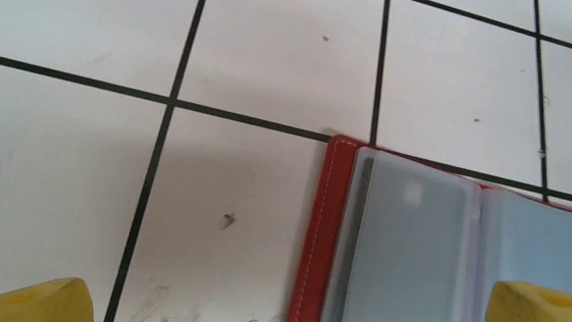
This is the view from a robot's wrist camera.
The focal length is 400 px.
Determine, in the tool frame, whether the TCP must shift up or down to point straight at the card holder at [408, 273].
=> Move down.
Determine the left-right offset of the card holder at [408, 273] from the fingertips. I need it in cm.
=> Probably 5.3 cm right.
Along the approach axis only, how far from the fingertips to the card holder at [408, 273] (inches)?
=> I'd say 2.6 in.
